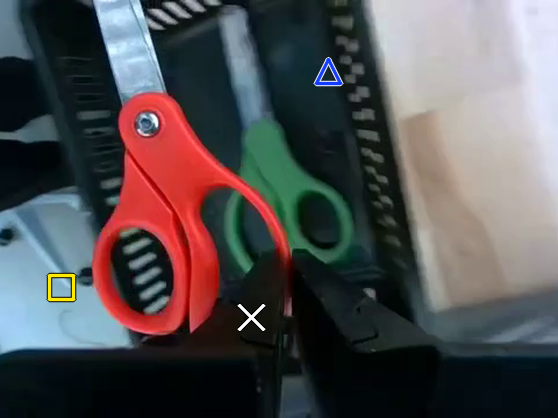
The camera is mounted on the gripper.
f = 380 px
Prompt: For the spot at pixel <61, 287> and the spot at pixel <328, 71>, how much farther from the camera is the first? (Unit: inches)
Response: The spot at pixel <61, 287> sits 40.2 inches further back.

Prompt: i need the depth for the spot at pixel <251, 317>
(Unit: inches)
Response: Maybe 2.7 inches.

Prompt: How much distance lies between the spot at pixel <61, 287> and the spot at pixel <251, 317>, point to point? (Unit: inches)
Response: approx 52.1 inches

